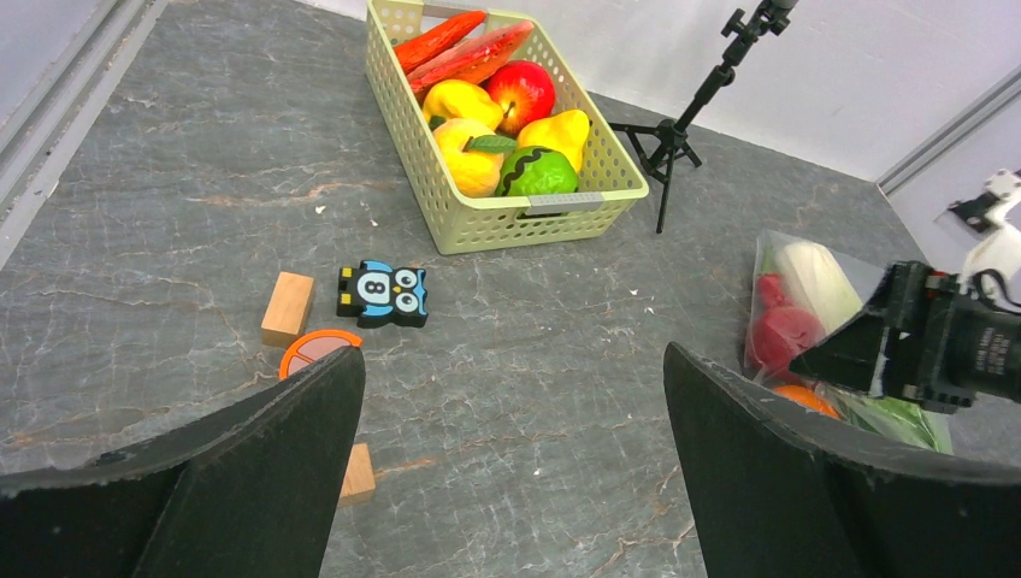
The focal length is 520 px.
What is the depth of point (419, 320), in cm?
41.6
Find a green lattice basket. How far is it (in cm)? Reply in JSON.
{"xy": [508, 222], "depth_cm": 46.4}
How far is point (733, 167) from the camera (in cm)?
77.1
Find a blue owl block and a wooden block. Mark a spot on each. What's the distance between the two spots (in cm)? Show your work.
Blue owl block: at (381, 289), depth ~ 41.1 cm
Wooden block: at (285, 318), depth ~ 36.4 cm
Difference in the image plane ~ 5.8 cm
Depth difference = 41.1 - 36.4 = 4.7 cm
Total distance = sqrt(difference in the image plane**2 + depth difference**2) = sqrt(5.8**2 + 4.7**2) = 7.5 cm
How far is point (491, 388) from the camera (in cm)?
41.9
